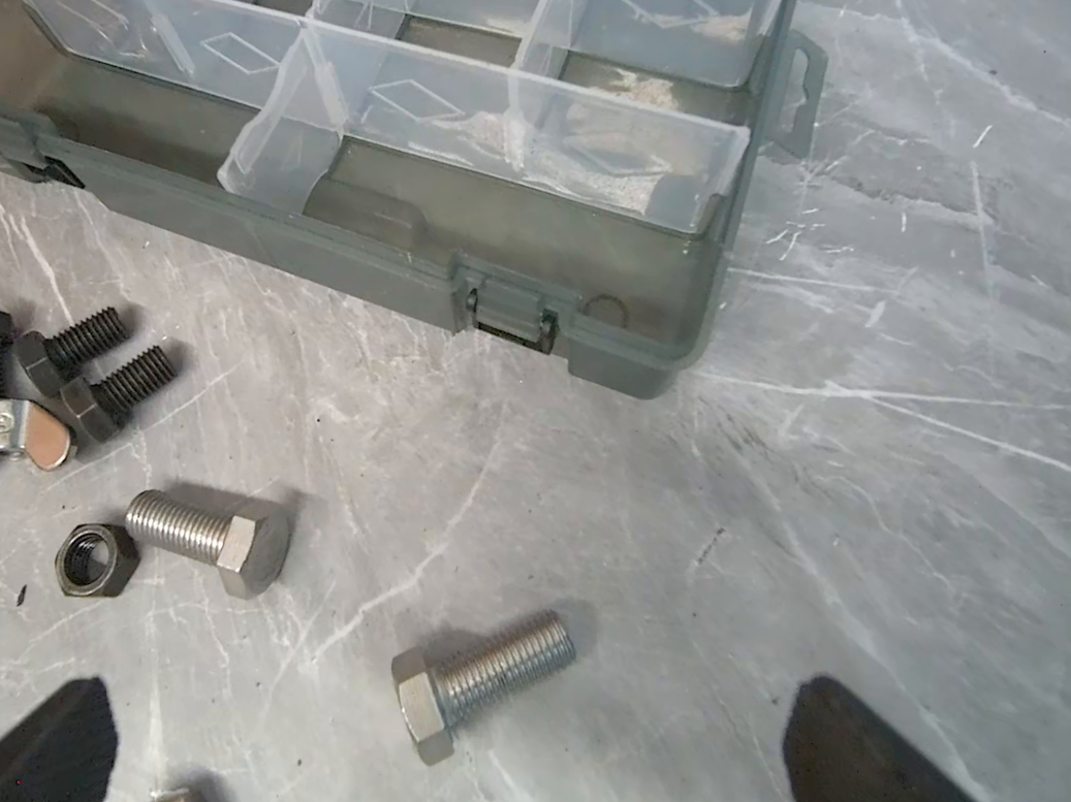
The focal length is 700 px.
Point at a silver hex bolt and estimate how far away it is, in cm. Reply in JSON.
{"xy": [482, 682], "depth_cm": 19.1}
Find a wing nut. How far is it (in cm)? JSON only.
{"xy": [3, 445], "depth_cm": 23.6}
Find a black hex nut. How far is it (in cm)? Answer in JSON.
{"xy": [95, 557], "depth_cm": 22.9}
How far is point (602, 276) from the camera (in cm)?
24.8
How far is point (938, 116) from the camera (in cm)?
26.1
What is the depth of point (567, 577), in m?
0.213
